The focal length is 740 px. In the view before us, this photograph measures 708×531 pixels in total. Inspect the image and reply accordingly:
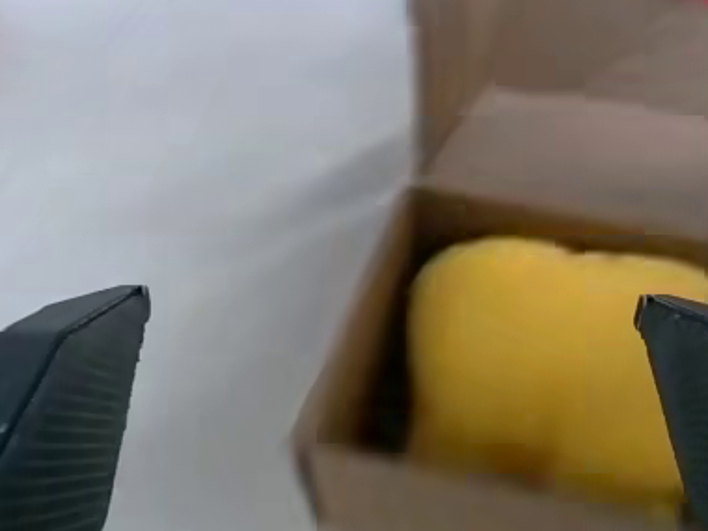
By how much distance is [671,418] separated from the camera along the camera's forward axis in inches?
3.79

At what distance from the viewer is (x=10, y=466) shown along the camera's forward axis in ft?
0.200

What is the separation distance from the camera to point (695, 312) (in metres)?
0.091

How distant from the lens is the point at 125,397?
9.5cm

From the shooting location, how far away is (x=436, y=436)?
0.643ft

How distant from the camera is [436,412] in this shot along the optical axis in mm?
195

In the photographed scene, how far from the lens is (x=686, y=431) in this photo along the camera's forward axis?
92mm

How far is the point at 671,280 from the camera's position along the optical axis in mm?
193
